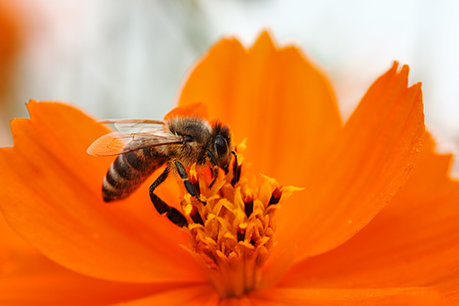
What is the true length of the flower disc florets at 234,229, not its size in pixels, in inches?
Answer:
around 0.4 inches
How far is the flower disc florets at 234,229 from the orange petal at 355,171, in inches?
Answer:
around 0.5 inches
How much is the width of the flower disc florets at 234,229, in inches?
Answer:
around 0.3 inches
